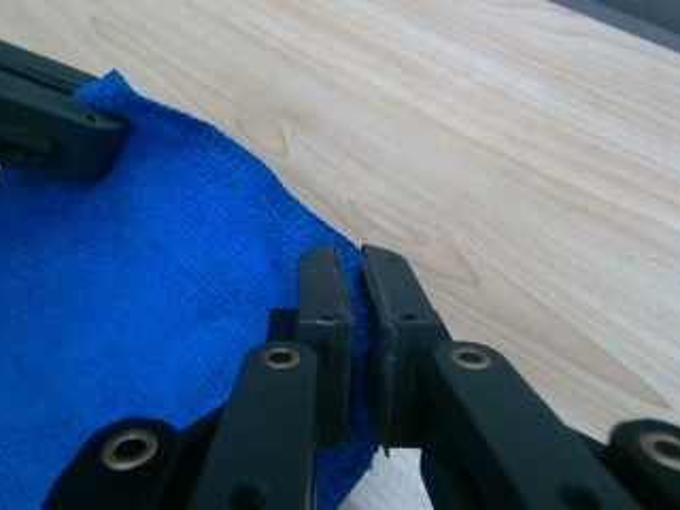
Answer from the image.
From this vantage point, how far off is pixel 45,137? (Unit: mm) Roughly is fine. Format: JSON
Answer: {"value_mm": 105}
Distance from camera: which is greater, pixel 625,217 or pixel 73,396? Format: JSON
Answer: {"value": "pixel 625,217"}
nearer the camera? pixel 245,58 or pixel 111,215
Format: JSON
Answer: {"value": "pixel 111,215"}
So how far away from us is pixel 13,90 in this picture? (Unit: mm) Roughly is fine. Format: JSON
Answer: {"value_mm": 105}
So how far away from us is pixel 498,126 in this picture? (Unit: mm) Roughly is fine. Format: JSON
Answer: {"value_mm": 223}
Judging from the image, how far is pixel 498,126 from pixel 245,58? (Unit: mm) Roughly is fine. Format: JSON
Answer: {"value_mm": 133}
